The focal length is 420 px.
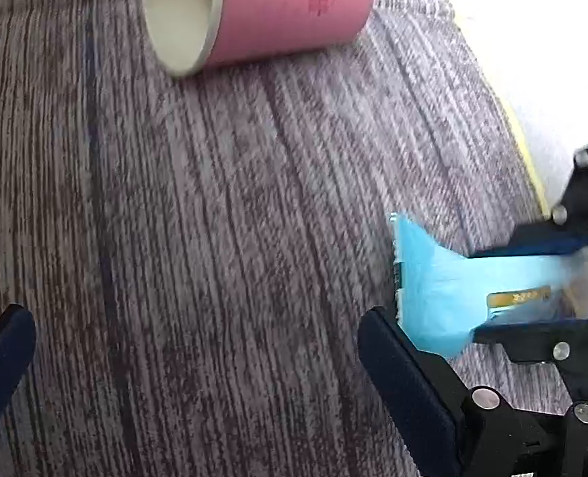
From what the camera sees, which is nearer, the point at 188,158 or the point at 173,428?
the point at 173,428

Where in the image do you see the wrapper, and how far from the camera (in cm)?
(440, 292), 14.1 cm

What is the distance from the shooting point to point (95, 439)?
4.48 inches

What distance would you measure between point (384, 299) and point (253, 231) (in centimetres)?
6.1

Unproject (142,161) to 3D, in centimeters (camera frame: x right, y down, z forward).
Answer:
(-5.7, -2.9, 14.6)

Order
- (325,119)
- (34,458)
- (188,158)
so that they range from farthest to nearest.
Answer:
(325,119) → (188,158) → (34,458)

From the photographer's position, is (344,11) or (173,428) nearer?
(173,428)

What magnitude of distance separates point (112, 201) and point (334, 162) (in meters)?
0.094

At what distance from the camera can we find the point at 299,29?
146 millimetres

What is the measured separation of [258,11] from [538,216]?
0.671 feet

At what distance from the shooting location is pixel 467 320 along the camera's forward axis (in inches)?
5.56

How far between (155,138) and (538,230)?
0.162 m

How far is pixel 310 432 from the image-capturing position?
0.465 ft

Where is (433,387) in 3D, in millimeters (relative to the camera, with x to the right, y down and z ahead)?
(33, 33, 85)

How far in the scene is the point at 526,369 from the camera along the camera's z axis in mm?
189

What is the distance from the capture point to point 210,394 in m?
0.133

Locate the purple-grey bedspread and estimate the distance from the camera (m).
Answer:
[172, 232], 0.143 m

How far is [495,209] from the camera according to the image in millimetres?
210

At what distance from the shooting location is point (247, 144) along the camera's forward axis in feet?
0.539
